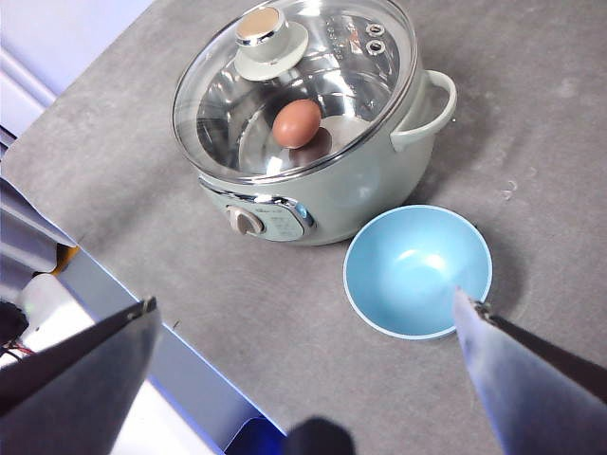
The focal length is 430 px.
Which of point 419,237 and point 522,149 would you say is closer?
point 419,237

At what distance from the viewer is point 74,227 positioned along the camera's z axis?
0.60 meters

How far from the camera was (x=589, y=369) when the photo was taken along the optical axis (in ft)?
0.29

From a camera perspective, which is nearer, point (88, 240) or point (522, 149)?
point (522, 149)

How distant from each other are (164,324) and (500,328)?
428 mm

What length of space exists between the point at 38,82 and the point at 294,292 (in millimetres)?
1267

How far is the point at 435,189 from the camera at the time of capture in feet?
1.46

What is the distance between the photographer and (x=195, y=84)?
1.465ft

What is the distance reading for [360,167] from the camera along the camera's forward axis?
34.9 cm

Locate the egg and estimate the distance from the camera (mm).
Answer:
[296, 122], 435 mm

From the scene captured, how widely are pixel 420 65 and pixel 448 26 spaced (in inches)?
9.29

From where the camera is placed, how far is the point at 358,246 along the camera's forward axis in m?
0.39

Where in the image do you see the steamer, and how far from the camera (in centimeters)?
(322, 180), 34.5 centimeters

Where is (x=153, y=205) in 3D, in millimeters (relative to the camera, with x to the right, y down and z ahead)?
(-210, -28, 569)

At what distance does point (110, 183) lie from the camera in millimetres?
618

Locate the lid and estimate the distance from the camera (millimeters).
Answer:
(360,67), 454 millimeters

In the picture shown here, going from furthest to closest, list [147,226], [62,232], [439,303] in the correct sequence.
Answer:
[62,232]
[147,226]
[439,303]

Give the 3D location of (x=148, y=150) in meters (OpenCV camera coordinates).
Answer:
(-0.238, -0.111, 0.628)

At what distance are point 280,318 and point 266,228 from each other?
9.8 centimetres

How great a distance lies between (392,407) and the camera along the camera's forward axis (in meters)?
0.36
